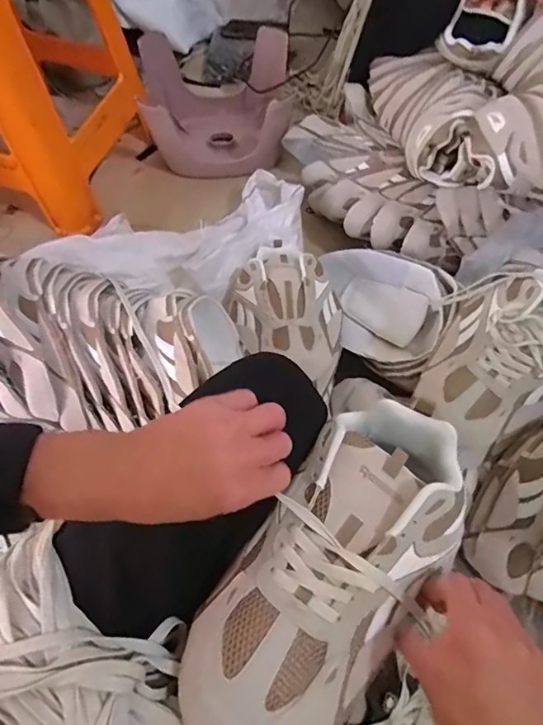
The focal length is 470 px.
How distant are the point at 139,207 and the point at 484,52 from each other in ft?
2.264

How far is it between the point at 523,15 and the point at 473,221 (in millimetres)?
308

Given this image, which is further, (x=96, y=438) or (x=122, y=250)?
(x=122, y=250)

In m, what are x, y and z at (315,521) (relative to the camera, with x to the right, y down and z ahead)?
(0.030, 0.109, 0.321)

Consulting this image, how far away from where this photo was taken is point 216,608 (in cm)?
32.1

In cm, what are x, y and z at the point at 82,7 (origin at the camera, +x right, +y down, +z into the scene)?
(-40.6, -76.5, 100.7)

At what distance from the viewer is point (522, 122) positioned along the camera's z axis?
0.631 metres

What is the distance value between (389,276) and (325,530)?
541 mm

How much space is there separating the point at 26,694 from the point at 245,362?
0.259 meters

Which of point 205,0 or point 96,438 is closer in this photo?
point 96,438

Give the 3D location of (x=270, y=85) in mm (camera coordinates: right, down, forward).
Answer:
(-3, -605, 1022)

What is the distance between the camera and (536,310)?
22.06 inches

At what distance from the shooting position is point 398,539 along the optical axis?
31.6 centimetres

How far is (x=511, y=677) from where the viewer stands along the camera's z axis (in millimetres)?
264

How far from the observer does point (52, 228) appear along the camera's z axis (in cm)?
94.1

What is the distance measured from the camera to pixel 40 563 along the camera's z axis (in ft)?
1.054

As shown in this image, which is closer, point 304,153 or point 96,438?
point 96,438

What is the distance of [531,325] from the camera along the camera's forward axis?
0.551m

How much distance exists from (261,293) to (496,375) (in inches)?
13.23

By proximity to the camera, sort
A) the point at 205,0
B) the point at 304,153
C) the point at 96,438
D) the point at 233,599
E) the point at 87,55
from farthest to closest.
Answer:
the point at 205,0 > the point at 87,55 > the point at 304,153 > the point at 233,599 > the point at 96,438

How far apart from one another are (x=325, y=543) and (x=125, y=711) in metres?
0.156

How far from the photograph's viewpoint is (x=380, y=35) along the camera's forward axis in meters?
0.866

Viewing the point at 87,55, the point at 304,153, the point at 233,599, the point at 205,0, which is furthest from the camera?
the point at 205,0
